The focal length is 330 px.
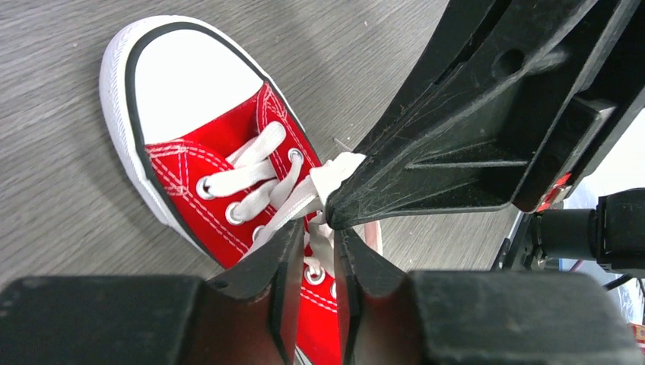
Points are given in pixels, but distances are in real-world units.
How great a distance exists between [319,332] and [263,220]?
2.48 inches

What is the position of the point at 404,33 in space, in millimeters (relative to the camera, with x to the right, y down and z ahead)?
(77, -141, 305)

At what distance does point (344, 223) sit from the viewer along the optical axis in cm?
12.5

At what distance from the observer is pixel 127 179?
0.16m

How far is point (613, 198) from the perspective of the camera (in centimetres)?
35.4

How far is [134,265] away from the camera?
158 millimetres

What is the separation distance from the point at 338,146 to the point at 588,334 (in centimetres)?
21.7

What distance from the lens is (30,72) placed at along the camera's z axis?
0.14 meters

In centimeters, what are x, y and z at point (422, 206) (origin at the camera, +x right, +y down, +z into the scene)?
(4.1, 0.9, 13.4)

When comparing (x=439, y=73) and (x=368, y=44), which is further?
(x=368, y=44)

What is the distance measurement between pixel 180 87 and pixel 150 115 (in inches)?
0.68

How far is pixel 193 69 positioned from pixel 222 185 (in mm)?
52

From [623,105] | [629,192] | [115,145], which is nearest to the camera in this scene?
[623,105]

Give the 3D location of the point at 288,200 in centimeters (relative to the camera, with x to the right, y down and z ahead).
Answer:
(-1.3, 0.7, 12.8)

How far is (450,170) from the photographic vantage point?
0.431 ft

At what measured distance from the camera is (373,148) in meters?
0.12

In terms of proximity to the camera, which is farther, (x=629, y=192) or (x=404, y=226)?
(x=629, y=192)

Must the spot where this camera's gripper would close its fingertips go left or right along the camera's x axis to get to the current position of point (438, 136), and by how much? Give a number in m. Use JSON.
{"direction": "right", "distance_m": 0.044}

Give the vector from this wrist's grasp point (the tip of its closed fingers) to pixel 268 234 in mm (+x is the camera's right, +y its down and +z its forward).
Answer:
(-18, 2, -18)

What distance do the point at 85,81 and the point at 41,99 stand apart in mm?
19

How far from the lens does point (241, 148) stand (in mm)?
153

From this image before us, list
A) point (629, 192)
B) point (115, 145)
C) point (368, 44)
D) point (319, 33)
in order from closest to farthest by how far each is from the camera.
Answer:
point (115, 145), point (319, 33), point (368, 44), point (629, 192)

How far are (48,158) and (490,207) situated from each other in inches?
7.51

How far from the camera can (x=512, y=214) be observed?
0.41 metres

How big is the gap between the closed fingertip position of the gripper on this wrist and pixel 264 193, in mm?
27

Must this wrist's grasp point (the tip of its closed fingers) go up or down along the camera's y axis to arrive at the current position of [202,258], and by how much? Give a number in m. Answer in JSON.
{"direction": "down", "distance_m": 0.023}

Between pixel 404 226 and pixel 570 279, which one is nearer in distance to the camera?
pixel 570 279
